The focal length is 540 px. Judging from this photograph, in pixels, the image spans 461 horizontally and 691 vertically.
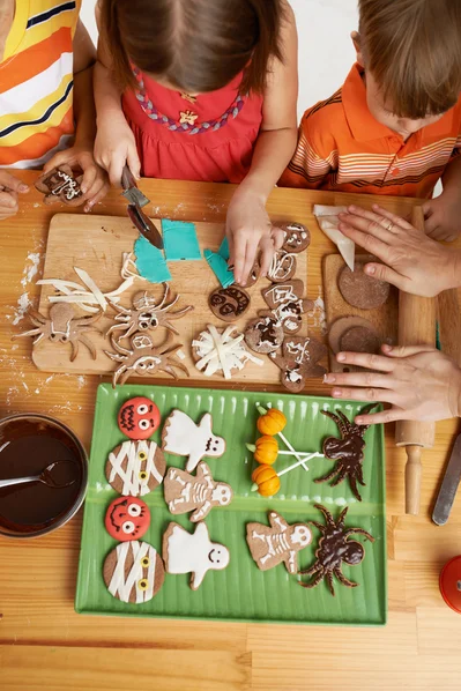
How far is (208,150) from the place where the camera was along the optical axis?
3.46 ft

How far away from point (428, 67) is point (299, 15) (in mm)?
1656

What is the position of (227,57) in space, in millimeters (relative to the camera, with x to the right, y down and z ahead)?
(-5, -375, 706)

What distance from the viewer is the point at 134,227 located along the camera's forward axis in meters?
0.94

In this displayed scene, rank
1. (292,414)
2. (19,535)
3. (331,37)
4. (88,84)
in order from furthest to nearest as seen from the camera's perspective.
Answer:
(331,37), (88,84), (292,414), (19,535)

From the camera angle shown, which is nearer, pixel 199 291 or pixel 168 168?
pixel 199 291

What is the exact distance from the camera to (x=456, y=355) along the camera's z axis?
93 centimetres

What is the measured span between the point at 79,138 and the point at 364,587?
92 cm

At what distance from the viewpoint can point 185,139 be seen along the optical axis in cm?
103

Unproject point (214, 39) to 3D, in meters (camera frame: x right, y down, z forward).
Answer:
(-0.02, -0.38, 0.68)

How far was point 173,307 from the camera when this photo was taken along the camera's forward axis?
35.6 inches

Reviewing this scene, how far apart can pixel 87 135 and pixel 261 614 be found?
2.90 ft

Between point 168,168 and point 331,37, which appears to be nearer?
point 168,168

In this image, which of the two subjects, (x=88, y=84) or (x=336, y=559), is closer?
(x=336, y=559)

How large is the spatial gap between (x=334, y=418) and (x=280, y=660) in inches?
14.1

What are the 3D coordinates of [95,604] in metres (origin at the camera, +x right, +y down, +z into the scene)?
(-0.19, 0.37, 0.77)

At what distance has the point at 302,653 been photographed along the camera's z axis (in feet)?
2.57

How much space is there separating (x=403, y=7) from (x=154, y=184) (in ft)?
1.56

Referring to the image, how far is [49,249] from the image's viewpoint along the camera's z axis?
91 centimetres

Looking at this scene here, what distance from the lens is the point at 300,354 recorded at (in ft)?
2.91

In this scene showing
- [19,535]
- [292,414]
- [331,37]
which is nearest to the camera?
[19,535]

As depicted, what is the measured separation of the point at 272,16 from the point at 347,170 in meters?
0.43

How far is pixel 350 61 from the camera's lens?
2150mm
